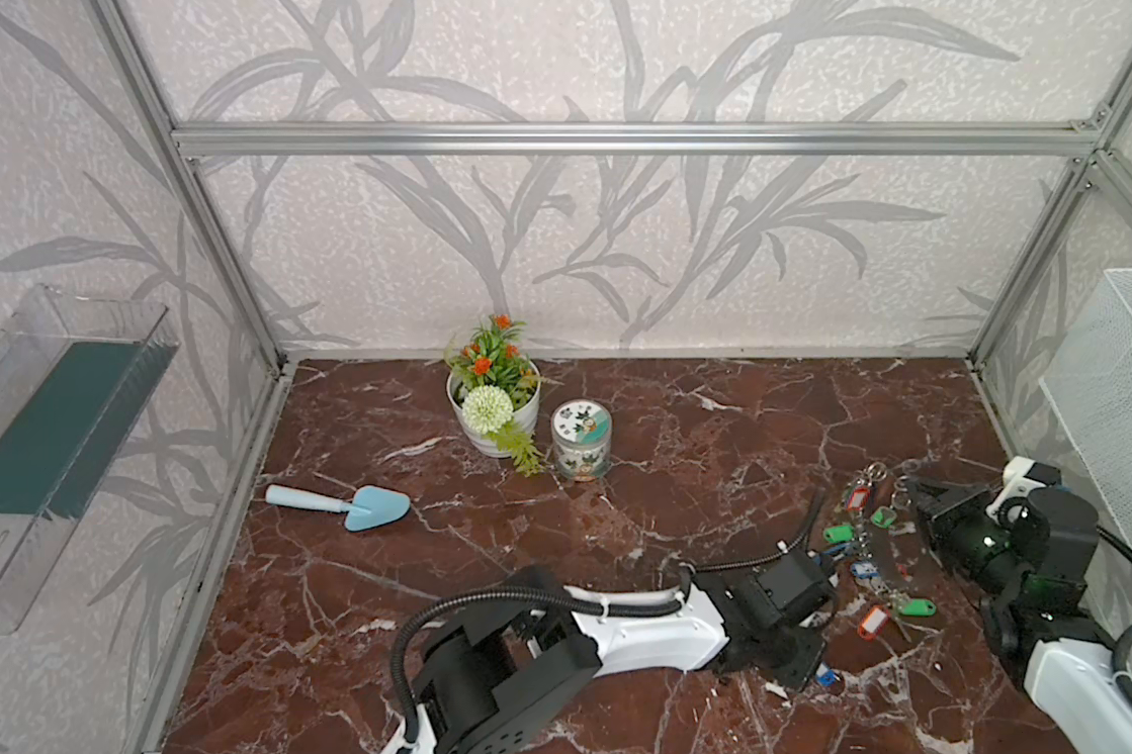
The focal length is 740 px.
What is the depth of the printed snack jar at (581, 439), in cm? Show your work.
Actual span ≈ 11.3 cm
Edge pixels: (581, 399), (581, 479)
Apparent span = 479 - 399 = 80 px
Depth = focal length * actual span / apparent span = 740 * 11.3 / 80 = 104.5 cm
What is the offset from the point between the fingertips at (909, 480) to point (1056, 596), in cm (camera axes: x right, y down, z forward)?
4.5, 8.7, -20.2
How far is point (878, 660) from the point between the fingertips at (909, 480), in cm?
23.2
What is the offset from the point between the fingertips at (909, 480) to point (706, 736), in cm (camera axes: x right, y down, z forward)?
-23.6, 29.2, -0.8
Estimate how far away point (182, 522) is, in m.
1.034
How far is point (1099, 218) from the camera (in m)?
1.011
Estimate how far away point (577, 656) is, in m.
0.513
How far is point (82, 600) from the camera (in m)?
0.832
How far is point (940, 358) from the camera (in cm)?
126.1
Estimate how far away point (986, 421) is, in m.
1.165
